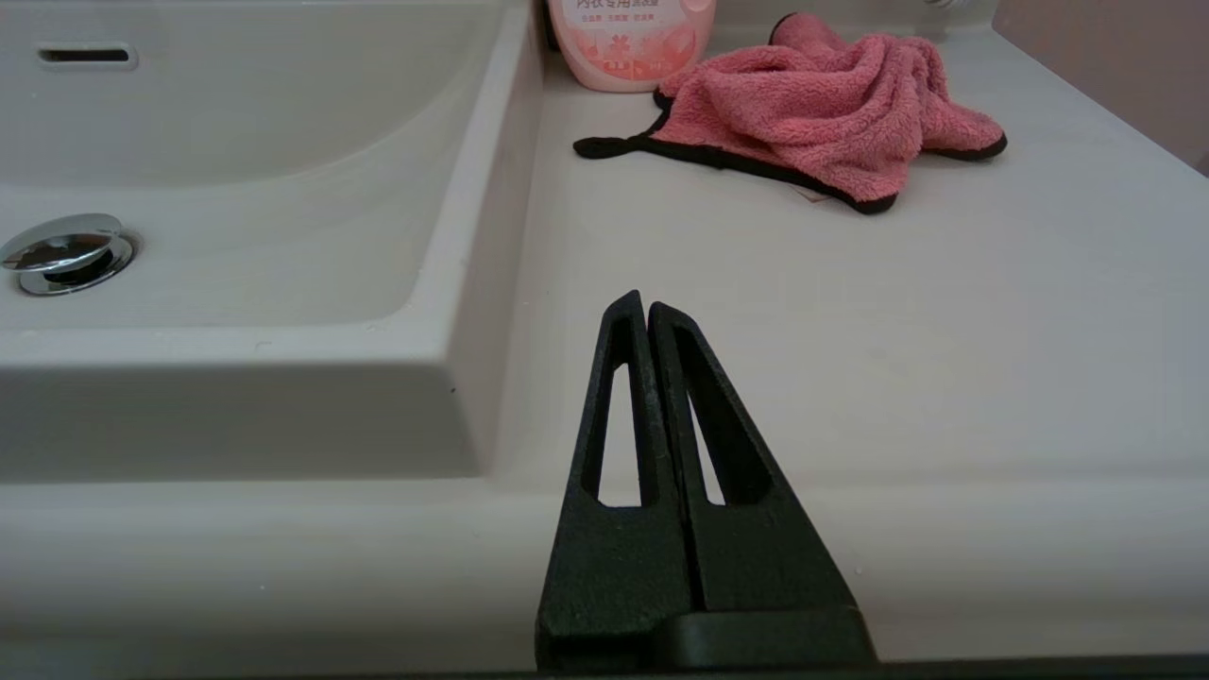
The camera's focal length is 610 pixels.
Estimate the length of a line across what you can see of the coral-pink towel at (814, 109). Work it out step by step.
Physical size ≈ 19.7 cm
Edges: (668, 80), (1004, 147)
Size in the image = √((1004 − 668)² + (147 − 80)²) = 343 px
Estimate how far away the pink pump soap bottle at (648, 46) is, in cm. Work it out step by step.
Physical size ≈ 9.5 cm
Edges: (560, 46), (706, 46)
Size in the image = 706 − 560 = 146 px
Distance from the camera = focal length × physical size / size in the image = 610 × 9.5 / 146 = 39.7 cm
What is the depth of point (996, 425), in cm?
21.2
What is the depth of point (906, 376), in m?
0.229
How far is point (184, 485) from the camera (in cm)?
19.1
